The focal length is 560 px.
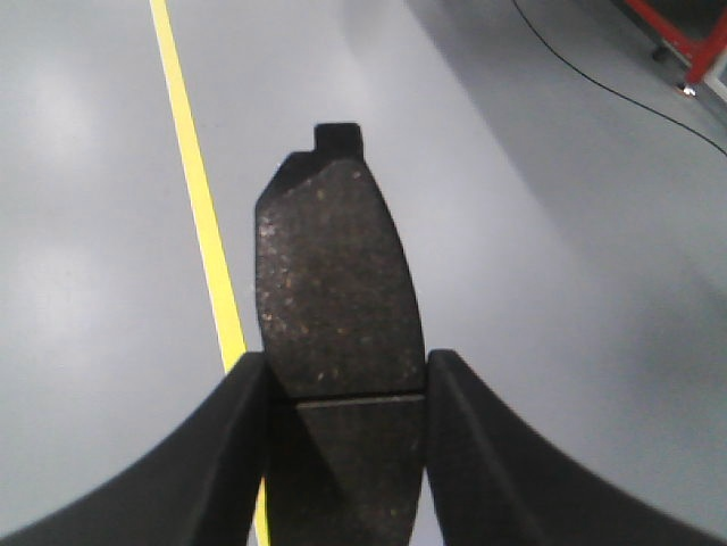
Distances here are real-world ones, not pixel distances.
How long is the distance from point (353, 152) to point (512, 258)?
1488 mm

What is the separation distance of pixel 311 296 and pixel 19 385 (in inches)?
49.49

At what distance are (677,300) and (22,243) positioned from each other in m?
1.699

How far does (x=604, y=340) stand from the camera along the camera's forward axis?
1.427 m

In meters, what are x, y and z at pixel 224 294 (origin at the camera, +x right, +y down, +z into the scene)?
(-0.303, 0.108, 1.349)

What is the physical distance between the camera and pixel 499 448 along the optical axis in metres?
0.088

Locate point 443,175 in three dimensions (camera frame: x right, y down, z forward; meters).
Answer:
(0.286, -0.226, 1.726)

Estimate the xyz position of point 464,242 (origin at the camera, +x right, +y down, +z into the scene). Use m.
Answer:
(0.317, -0.017, 1.566)

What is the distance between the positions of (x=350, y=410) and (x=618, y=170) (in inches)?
76.86

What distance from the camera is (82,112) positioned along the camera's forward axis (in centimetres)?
167.6

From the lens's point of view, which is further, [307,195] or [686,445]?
[686,445]

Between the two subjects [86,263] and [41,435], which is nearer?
[41,435]

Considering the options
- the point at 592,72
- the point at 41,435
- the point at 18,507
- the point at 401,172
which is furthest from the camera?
the point at 592,72

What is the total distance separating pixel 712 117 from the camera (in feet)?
6.900

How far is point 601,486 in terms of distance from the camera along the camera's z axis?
7.9cm

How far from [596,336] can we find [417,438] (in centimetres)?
145.1

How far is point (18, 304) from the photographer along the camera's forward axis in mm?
1271

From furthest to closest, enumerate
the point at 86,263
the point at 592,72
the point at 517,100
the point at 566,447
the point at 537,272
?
the point at 592,72
the point at 517,100
the point at 537,272
the point at 86,263
the point at 566,447

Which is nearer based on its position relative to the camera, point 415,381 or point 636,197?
point 415,381

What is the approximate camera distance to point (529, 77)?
2113 mm

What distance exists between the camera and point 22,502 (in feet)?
3.394

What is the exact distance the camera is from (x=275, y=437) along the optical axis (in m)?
0.125

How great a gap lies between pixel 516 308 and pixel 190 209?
0.892 metres
